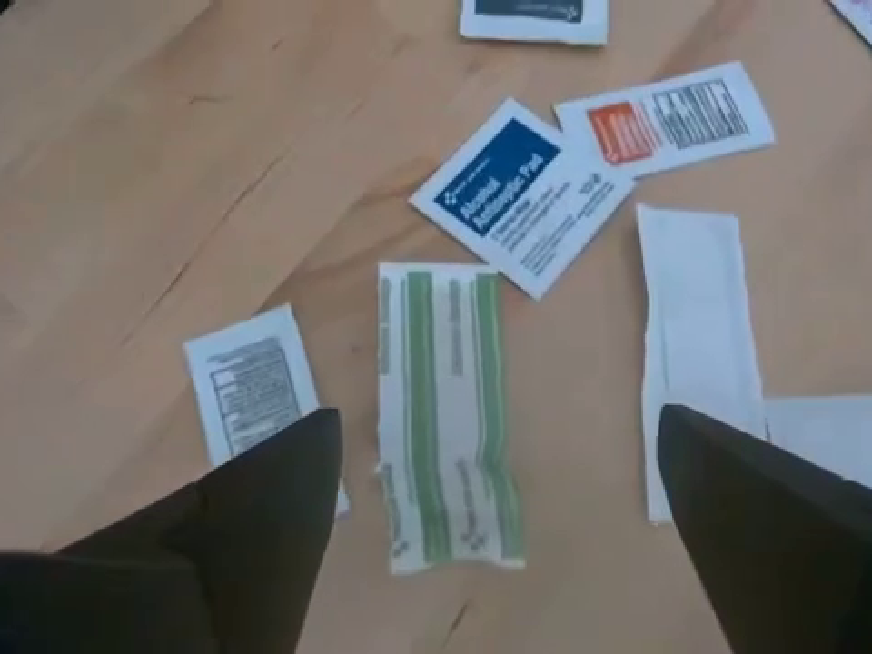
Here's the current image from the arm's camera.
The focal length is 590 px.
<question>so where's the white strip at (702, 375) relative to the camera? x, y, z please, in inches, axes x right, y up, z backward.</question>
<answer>(2.8, -0.5, -6.4)</answer>
